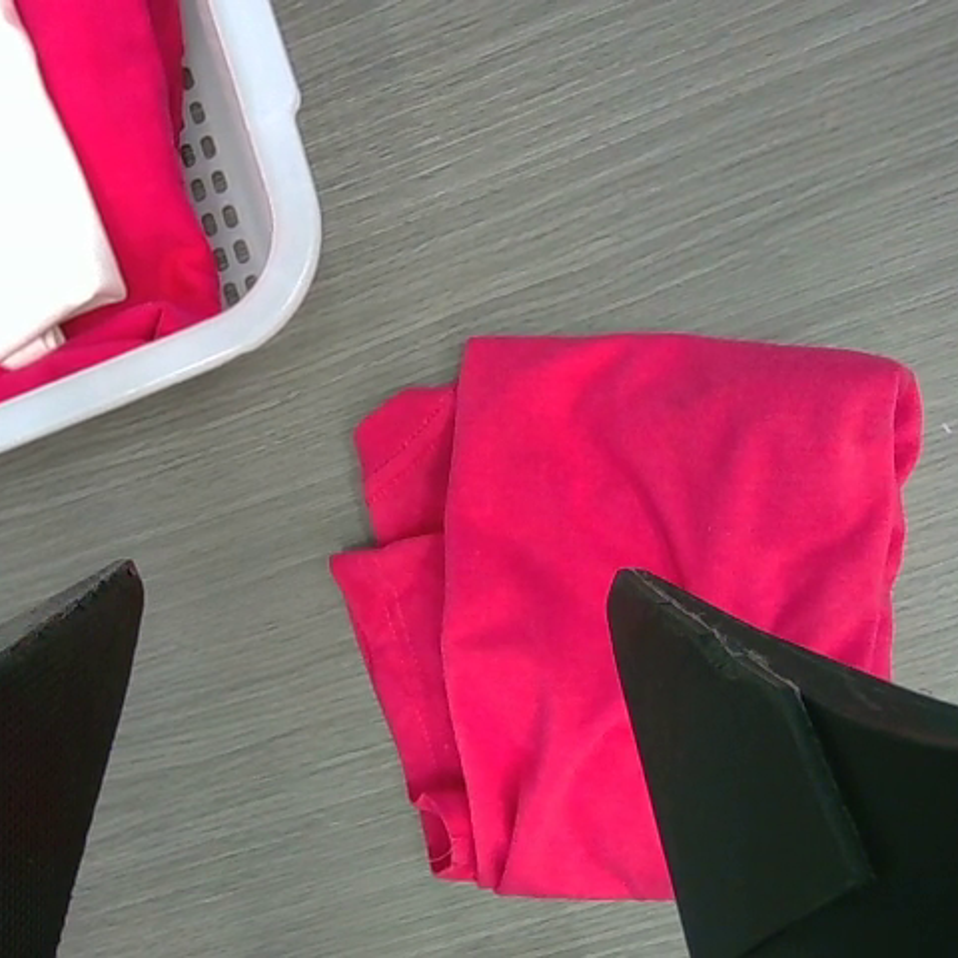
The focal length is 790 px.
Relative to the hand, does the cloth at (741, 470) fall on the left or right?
Right, no doubt.
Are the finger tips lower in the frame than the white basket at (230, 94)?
Yes.
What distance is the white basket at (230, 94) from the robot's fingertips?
About 6.4 inches straight-line.
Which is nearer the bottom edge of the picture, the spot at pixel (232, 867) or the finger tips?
The spot at pixel (232, 867) is closer to the bottom edge than the finger tips.
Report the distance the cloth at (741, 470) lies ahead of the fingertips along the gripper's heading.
I'd say 3.3 inches.
